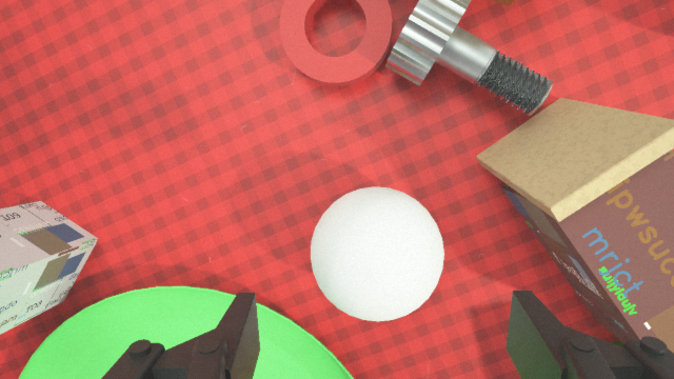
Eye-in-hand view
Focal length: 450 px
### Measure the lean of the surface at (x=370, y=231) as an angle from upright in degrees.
56 deg.

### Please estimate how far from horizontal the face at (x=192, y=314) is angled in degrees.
16 deg.

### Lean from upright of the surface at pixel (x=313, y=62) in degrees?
90 deg.

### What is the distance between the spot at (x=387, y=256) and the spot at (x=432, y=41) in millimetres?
98 millimeters.

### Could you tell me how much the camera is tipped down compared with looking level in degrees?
81 deg.

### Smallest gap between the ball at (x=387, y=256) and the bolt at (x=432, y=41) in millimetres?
53 millimeters.

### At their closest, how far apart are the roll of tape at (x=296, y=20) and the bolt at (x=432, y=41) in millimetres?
4 millimeters.

